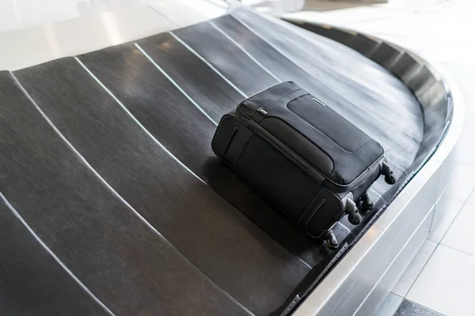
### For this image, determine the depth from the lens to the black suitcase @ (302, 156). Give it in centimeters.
Roughly 198.0 cm from the viewpoint.

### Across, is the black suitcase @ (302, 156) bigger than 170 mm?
Yes.

